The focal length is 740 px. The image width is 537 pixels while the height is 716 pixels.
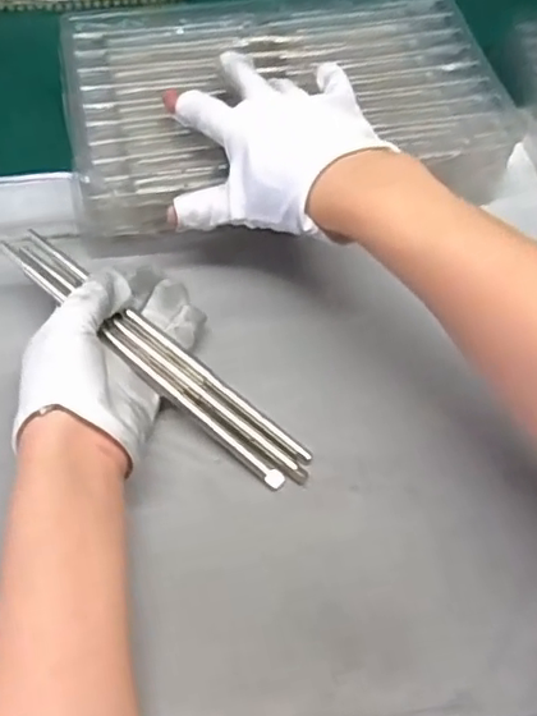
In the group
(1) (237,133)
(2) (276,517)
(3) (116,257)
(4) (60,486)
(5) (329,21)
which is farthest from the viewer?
(5) (329,21)

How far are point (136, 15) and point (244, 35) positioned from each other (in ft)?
0.26

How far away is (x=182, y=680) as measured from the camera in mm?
348

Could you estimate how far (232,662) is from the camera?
35.5 centimetres

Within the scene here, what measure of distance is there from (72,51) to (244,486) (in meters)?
0.31

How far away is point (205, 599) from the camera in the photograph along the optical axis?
0.37 meters

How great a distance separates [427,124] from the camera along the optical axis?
50.7 cm

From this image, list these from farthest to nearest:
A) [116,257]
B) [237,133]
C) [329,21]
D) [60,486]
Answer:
[329,21], [116,257], [237,133], [60,486]

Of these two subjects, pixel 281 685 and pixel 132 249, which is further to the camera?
pixel 132 249

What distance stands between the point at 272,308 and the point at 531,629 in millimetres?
241

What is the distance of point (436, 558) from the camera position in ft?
1.26

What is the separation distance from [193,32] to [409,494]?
1.166 feet

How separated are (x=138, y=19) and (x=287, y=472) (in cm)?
33.7

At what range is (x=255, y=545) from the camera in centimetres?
37.9

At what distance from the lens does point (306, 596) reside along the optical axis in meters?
0.37

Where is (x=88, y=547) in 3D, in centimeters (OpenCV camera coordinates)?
(-8.2, 8.7, 32.8)

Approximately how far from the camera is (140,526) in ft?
1.23

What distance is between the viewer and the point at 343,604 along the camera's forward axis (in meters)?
0.37

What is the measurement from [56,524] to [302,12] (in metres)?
0.39

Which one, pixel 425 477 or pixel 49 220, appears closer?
pixel 425 477

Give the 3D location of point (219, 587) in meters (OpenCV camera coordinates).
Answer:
(-0.025, 0.117, 0.369)

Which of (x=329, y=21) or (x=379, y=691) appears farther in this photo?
(x=329, y=21)

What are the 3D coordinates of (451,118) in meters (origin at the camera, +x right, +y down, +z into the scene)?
(0.119, -0.156, 0.504)
